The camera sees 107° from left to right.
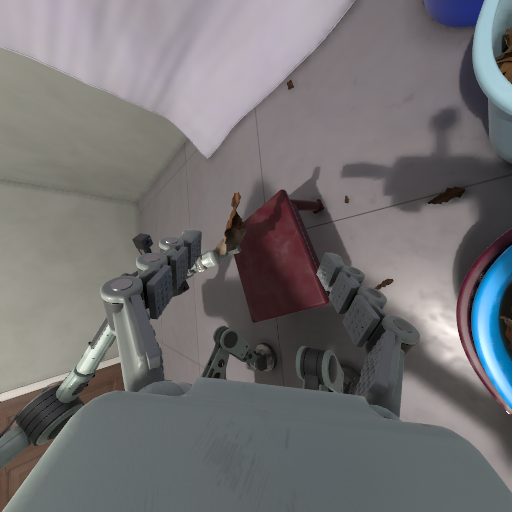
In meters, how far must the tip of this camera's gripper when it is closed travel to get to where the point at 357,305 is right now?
0.07

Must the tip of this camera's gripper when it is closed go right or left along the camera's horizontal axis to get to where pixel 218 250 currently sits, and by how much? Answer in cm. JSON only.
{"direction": "left", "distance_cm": 6.4}

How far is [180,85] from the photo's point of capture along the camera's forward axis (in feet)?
2.38

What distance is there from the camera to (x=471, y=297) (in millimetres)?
253

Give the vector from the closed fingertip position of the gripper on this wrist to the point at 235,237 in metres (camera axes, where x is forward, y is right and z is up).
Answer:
(0.167, -0.040, 0.033)

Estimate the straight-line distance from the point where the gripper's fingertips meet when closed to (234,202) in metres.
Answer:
0.16

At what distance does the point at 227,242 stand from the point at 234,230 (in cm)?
2.9

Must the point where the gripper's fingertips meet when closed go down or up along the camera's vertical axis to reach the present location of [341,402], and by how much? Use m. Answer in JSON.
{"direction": "down", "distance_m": 0.034}

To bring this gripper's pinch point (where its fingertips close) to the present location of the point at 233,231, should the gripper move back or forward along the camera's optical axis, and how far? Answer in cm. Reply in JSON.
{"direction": "forward", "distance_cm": 16.1}

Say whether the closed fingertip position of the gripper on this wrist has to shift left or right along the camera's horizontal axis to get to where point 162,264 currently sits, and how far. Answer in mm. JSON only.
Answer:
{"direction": "left", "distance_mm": 54}

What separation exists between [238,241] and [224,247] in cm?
5.4

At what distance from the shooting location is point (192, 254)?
13.3 centimetres

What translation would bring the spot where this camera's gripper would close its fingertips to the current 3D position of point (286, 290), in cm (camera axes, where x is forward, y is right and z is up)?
(25.2, 6.0, -7.2)

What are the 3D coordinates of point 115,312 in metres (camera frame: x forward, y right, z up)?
(0.075, -0.056, -0.023)

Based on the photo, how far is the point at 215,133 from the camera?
2.779 feet

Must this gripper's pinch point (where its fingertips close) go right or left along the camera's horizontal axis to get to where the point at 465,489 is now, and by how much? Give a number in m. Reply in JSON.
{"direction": "right", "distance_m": 0.031}

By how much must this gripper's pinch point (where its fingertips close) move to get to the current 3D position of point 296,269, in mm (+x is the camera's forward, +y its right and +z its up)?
(234, 78, -26)

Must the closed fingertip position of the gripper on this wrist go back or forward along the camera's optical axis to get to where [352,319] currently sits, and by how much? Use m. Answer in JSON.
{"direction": "back", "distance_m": 0.042}

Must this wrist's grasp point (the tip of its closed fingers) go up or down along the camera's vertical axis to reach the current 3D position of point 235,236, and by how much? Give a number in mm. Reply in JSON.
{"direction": "up", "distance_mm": 34}
